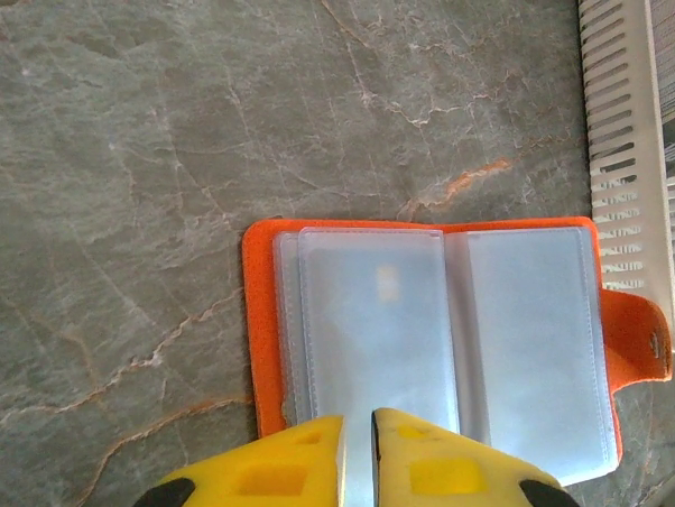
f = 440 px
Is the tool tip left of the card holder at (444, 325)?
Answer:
Yep.
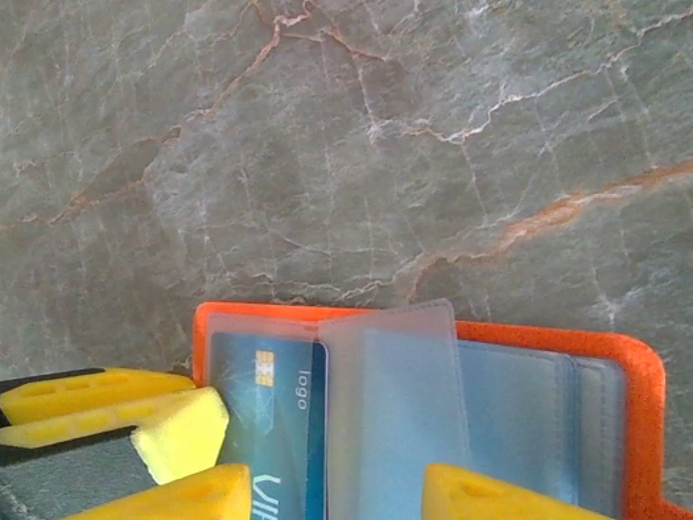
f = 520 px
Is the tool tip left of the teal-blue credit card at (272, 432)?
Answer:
Nope.
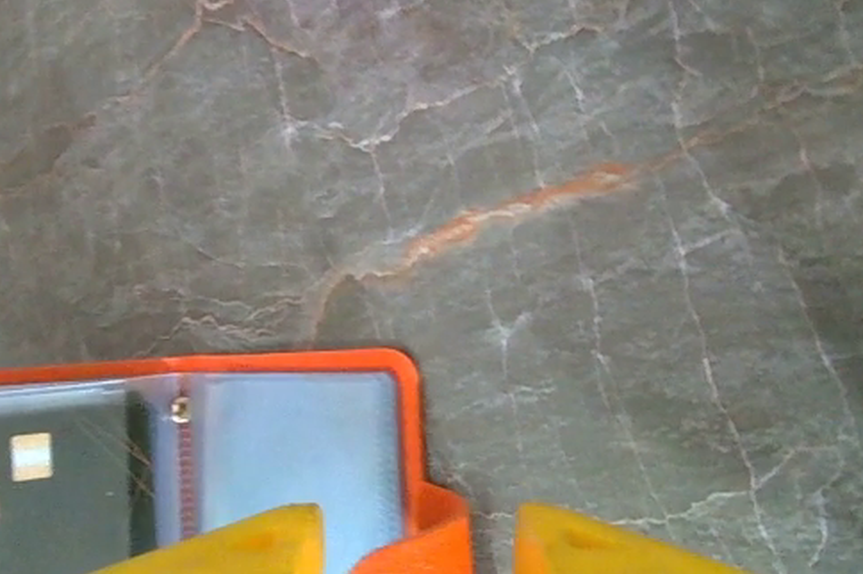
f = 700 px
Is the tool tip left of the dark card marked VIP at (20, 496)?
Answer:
Nope.
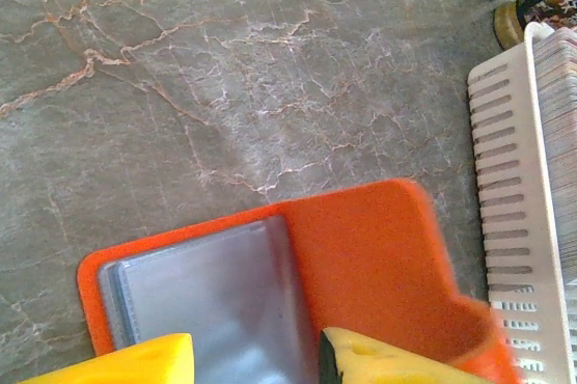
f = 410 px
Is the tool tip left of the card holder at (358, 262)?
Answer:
Yep.
